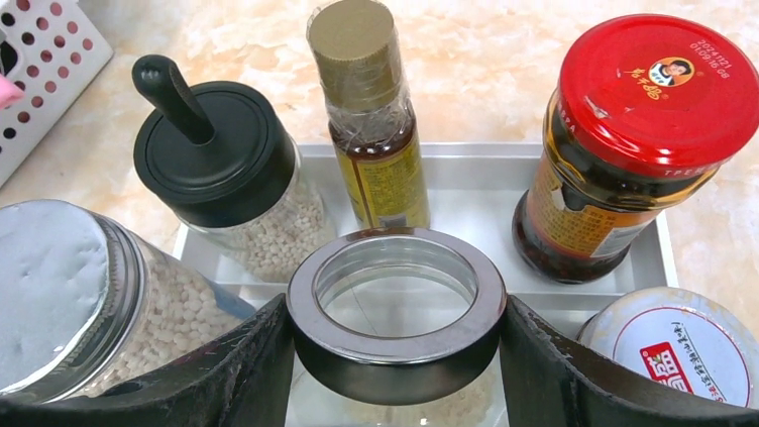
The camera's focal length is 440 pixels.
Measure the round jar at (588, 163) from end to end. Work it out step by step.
True size ~ 13.3 cm
Edges: (513, 239), (719, 33)
Size in pixels = sqrt((719 - 513)**2 + (239 - 33)**2) = 291 px
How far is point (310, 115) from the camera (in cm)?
32.5
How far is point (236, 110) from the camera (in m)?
0.185
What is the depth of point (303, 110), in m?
0.327
